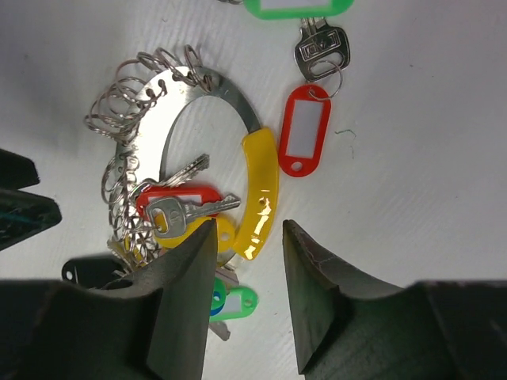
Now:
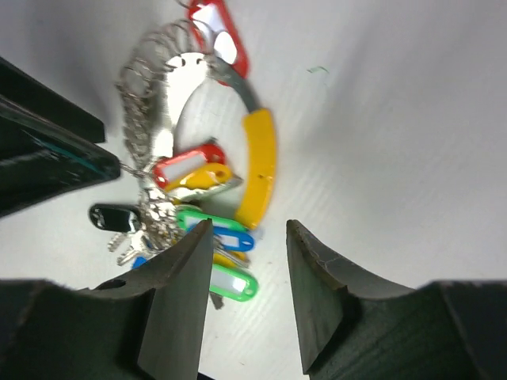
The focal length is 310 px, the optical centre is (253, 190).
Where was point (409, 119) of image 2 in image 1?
[428, 183]
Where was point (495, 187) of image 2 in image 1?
[500, 246]
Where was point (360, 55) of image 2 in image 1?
[386, 121]
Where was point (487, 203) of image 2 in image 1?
[492, 260]
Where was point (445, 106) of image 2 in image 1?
[463, 172]
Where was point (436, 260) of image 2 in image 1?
hidden
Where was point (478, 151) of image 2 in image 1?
[488, 214]
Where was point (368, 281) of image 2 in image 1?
on the gripper
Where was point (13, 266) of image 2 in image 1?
out of view
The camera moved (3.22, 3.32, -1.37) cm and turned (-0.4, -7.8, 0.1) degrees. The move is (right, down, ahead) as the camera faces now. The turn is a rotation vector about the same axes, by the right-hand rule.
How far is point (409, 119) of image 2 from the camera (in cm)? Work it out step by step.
In image 1: (428, 183)
Lens distortion: small
Without the rotation = (428, 183) rotated by (0.4, 7.8, -0.1) degrees = (489, 180)
Parallax in x = 489 - 409 = 80 px
Pixels from centre = 489 - 253 = 236 px
Depth = (focal length * move right - pixels from centre * move ahead) / parallax = (310 * 3.22 - 236 * (-1.37)) / 80 = (998.2 - (-323.32)) / 80 = 1321.52 / 80 = 16.5 cm
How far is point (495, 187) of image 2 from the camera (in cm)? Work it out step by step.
In image 1: (500, 246)
Lens distortion: small
Without the rotation = (500, 246) rotated by (0.4, 7.8, -0.1) degrees = (578, 251)
Parallax in x = 578 - 495 = 83 px
Pixels from centre = 578 - 253 = 325 px
Depth = (focal length * move right - pixels from centre * move ahead) / parallax = (310 * 3.22 - 325 * (-1.37)) / 83 = (998.2 - (-445.25)) / 83 = 1443.45 / 83 = 17.4 cm
